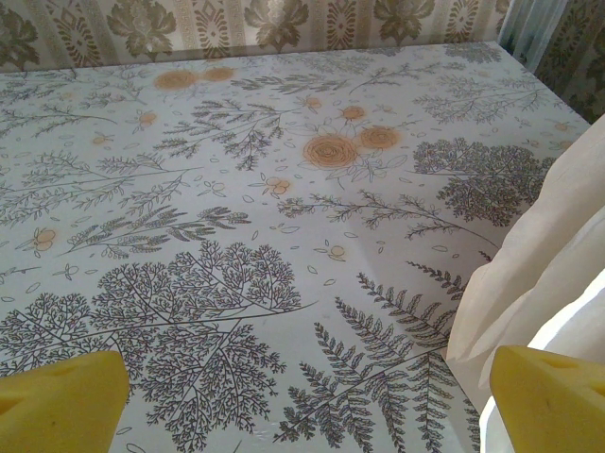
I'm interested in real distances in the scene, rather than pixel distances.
Pixel column 421, row 105 and pixel column 446, row 101 sit about 2.5 centimeters from each other.
The straight-line distance between pixel column 231, row 264 and pixel column 574, row 162 is 16.2 centimeters.
The distance from pixel column 57, row 368 to pixel column 367, row 33 is 44.3 centimeters.
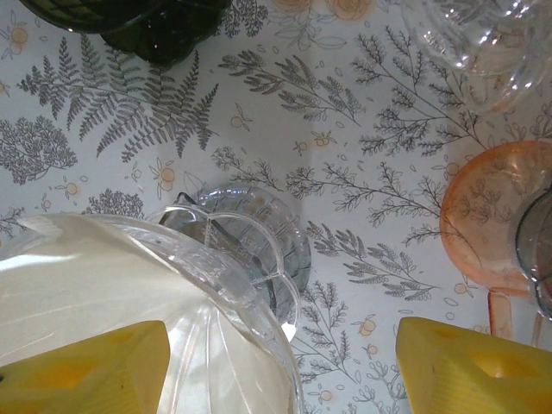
Pixel column 332, row 109 and pixel column 282, row 89 sit about 3.9 centimeters from each other.
The straight-line distance between pixel column 102, row 212 and pixel column 46, row 188 is 5.1 centimeters.
The distance from pixel column 190, row 59 to pixel column 417, row 275 is 23.3 centimeters.
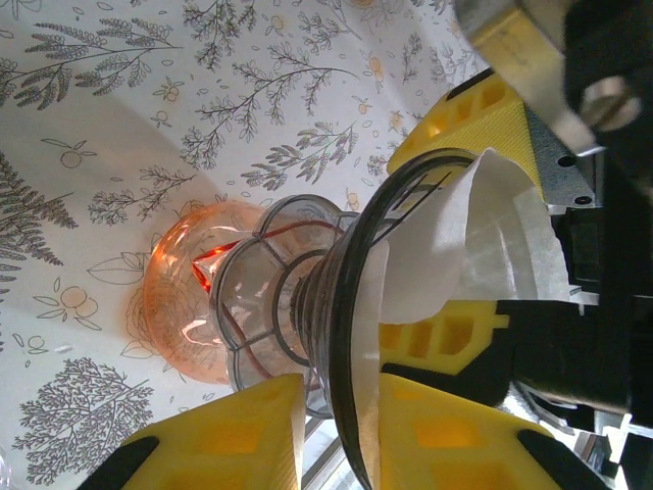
Pixel column 281, row 427 and pixel column 496, row 192 sit about 10.0 centimeters from each other.
The straight-line distance between pixel column 95, row 158 and pixel column 300, row 303 is 14.1 centimeters.
The distance from pixel column 49, row 319 to pixel column 248, row 405 is 16.2 centimeters.
